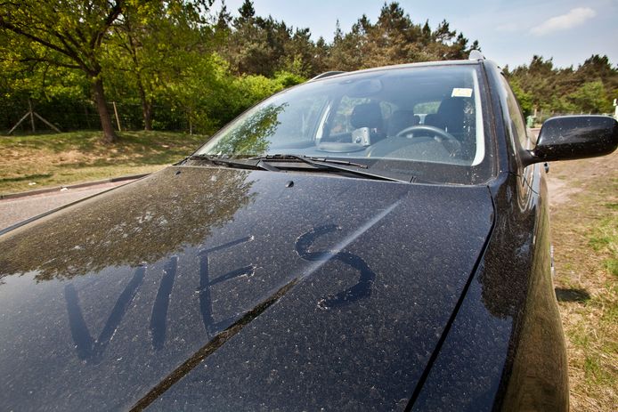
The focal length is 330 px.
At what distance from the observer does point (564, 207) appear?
15.7ft

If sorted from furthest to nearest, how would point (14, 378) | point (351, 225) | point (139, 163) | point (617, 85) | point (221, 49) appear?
point (617, 85) > point (221, 49) > point (139, 163) > point (351, 225) > point (14, 378)

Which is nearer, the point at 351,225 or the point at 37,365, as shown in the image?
the point at 37,365

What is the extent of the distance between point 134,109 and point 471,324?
74.1 feet

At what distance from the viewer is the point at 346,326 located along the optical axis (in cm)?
69

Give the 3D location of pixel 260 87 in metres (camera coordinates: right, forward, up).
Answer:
(-3.49, 23.55, 8.52)

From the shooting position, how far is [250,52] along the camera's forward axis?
37719 millimetres

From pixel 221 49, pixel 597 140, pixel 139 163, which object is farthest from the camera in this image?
pixel 221 49

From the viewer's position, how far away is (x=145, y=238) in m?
1.10

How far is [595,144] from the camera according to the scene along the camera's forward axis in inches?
55.1

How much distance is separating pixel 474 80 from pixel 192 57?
13.8m

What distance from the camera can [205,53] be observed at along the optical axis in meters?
14.4

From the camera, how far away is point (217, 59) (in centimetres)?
1956

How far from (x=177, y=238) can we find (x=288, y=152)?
842 millimetres

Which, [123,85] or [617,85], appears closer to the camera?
[123,85]

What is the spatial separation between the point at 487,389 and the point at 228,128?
209 centimetres

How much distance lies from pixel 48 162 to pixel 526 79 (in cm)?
7386

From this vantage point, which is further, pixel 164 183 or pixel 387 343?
pixel 164 183

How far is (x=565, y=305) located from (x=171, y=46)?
1438cm

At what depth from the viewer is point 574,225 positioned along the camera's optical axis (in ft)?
12.8

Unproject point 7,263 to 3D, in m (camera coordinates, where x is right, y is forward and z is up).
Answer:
(-1.04, 1.13, -0.20)

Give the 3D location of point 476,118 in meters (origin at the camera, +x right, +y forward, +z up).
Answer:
(0.75, 1.46, 0.39)

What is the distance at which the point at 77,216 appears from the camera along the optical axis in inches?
57.5
